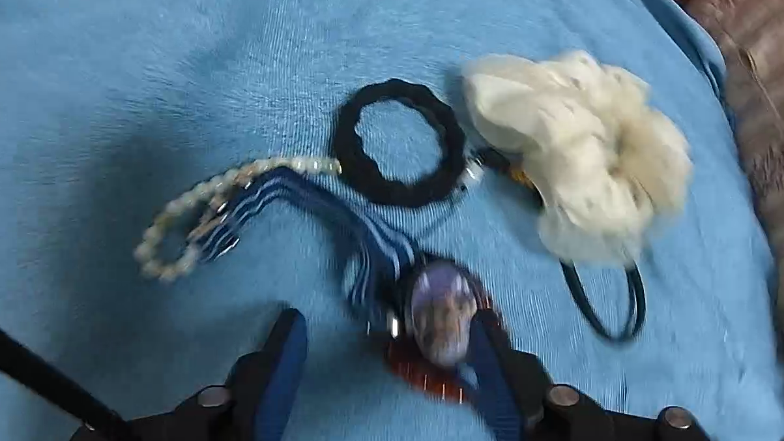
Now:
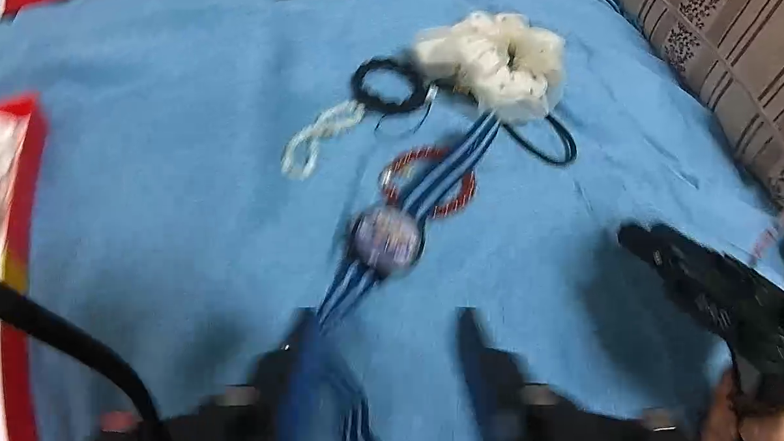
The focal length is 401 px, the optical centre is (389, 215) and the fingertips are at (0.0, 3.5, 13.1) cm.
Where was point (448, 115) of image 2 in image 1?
[486, 223]
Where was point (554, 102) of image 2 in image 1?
[644, 242]
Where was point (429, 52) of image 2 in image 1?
[492, 99]
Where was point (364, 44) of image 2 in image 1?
[385, 47]
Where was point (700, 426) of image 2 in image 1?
out of view
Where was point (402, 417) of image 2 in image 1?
out of view
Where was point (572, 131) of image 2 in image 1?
[647, 286]
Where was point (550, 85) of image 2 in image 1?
[655, 219]
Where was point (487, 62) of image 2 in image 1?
[583, 158]
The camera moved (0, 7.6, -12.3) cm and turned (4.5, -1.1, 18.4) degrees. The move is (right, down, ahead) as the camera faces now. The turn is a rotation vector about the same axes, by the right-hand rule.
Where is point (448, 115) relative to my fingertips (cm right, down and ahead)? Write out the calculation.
Match in image 1: (486, 223)
Lens distortion: small
With the camera's turn undone = (486, 223) rotated by (-4.5, 1.1, -18.4) degrees = (497, 222)
Shift in y = 222 − 115 = 107 px
Pixels from centre = 222 − 215 = 7 px
Depth = (focal length × move down − pixels from centre × move ahead) ÷ shift = (401 × 7.6 − 7 × (-12.3)) ÷ 107 = (3047.6 − (-86.1)) ÷ 107 = 3133.7 ÷ 107 = 29.3 cm
Right of the camera ≈ 4.4 cm
Down from the camera ≈ -7.5 cm
Offset = (right, down, depth) − fingertips = (4.4, -7.5, 29.3) − (0.0, 3.5, 13.1) = (4.4, -11.0, 16.2) cm
Between the fingers? no
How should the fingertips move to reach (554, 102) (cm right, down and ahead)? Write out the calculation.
Match in image 1: (644, 242)
Lens distortion: too large to triangulate
Depth by eye ≈ 29.4 cm
Right of the camera ≈ 13.2 cm
Down from the camera ≈ -9.0 cm
Offset = (right, down, depth) − fingertips = (13.2, -9.0, 29.4) − (0.0, 3.5, 13.1) = (13.2, -12.5, 16.3) cm
Between the fingers? no
